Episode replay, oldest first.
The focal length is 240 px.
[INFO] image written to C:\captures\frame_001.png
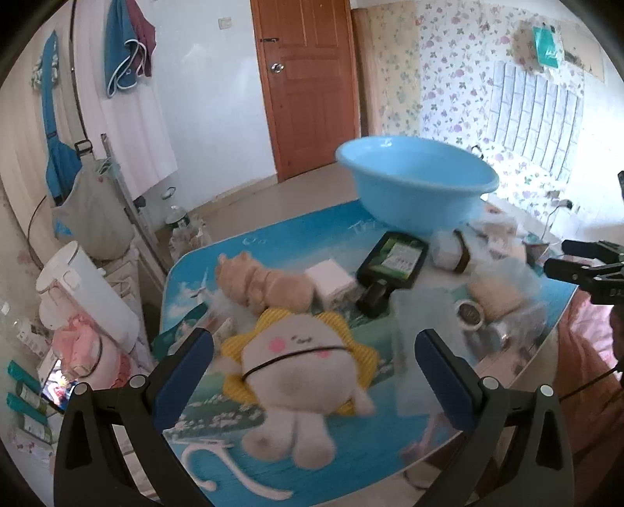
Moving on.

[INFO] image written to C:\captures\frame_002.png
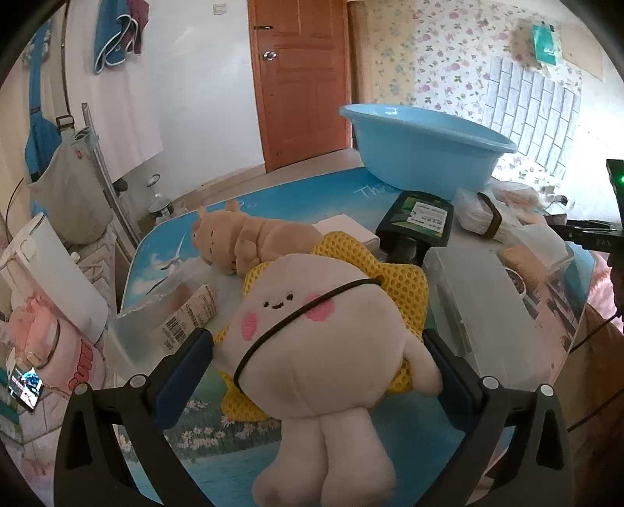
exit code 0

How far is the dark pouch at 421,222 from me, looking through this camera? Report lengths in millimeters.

190mm.

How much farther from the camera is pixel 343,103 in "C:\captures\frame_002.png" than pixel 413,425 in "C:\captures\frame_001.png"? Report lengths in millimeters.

1549mm.

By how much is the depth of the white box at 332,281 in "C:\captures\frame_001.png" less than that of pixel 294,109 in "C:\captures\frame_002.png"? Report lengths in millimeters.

1249mm.

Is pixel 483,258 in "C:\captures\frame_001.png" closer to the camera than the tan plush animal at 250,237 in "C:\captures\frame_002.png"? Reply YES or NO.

NO.

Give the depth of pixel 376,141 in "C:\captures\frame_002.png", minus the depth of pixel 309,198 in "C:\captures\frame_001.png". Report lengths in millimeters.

-1286mm.

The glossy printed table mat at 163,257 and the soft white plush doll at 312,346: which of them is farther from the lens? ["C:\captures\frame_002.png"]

The glossy printed table mat.

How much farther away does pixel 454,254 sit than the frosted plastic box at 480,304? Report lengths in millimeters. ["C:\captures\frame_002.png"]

33mm.

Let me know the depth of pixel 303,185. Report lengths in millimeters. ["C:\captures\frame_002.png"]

304mm.

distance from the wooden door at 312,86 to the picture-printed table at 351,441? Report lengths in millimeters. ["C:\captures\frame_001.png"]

1918mm.

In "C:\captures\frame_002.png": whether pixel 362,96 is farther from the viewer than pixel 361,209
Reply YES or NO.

YES.

